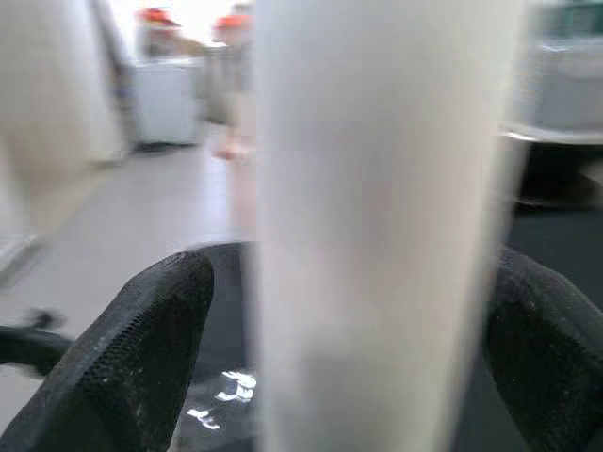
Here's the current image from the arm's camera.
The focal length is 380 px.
The depth of the spot at pixel (x=524, y=268) is 0.076 m.
The depth of the spot at pixel (x=555, y=436) is 0.064 m.
The depth of the spot at pixel (x=559, y=288) is 0.070 m.
The depth of the spot at pixel (x=549, y=408) is 0.065 m.
The depth of the spot at pixel (x=151, y=390) is 0.065 m.
The depth of the spot at pixel (x=178, y=316) is 0.074 m.
